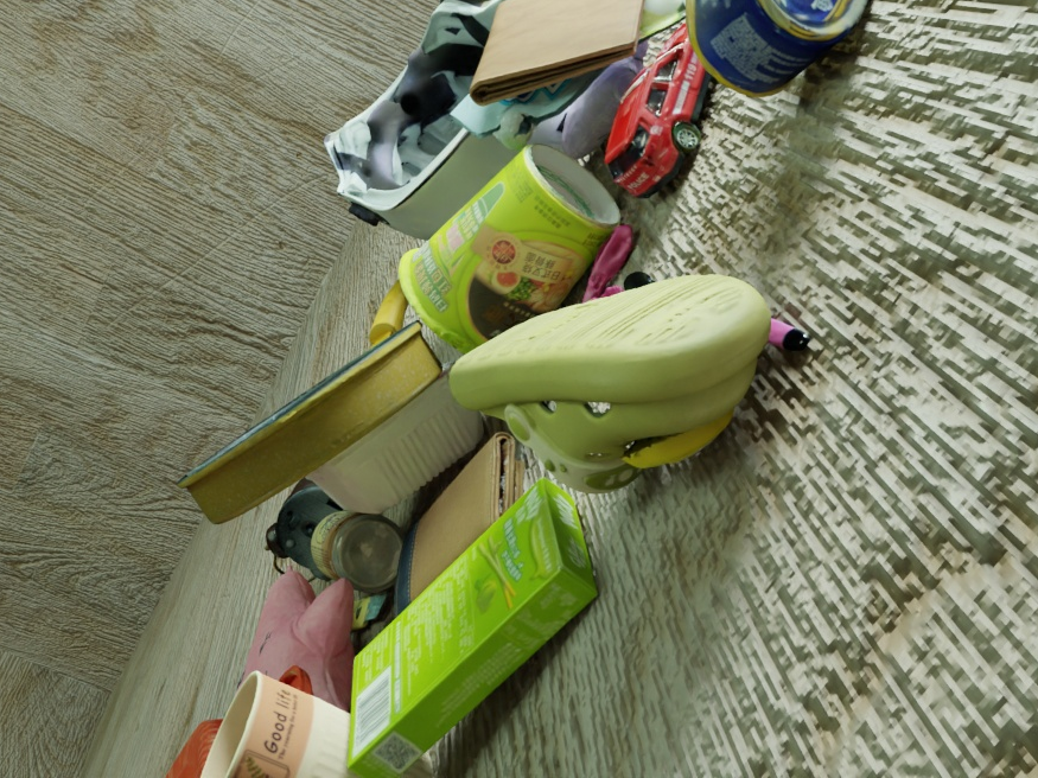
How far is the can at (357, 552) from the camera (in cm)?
85.8
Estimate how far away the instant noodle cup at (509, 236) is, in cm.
72.8
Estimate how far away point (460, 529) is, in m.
0.65
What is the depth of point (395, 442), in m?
0.78
